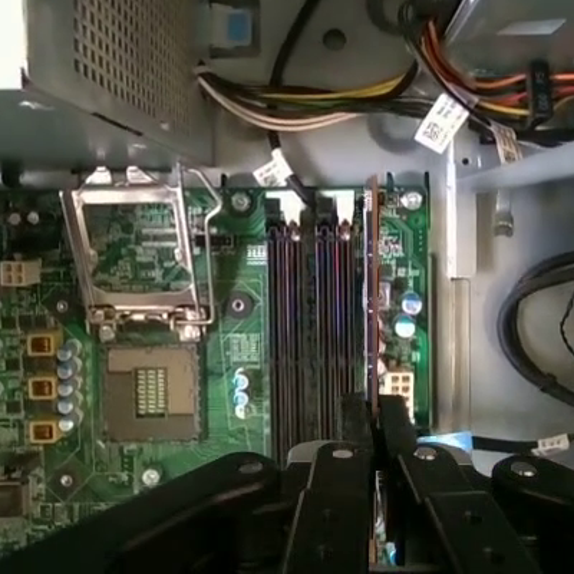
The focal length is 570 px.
the processor socket camera depth	24 cm
width of the processor socket in scene	4 cm
